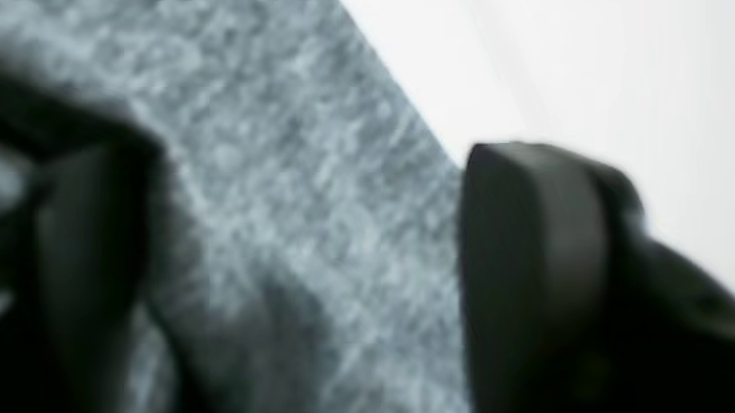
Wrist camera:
The t-shirt near [270, 120] lies at roughly 16.2 centimeters from the camera.
Looking at pixel [670, 26] and pixel [259, 189], the one further back is pixel [670, 26].
Of the pair pixel [171, 66] and pixel [22, 251], the one farther out is pixel [171, 66].
The photo places pixel [337, 221] at a depth of 16.9 centimeters.
Taking pixel [203, 136] as the reference, pixel [699, 7] is farther away by 19.4 centimeters.
Straight-line distance, the t-shirt near [270, 120] to pixel [259, 189]: 1.7 centimeters.
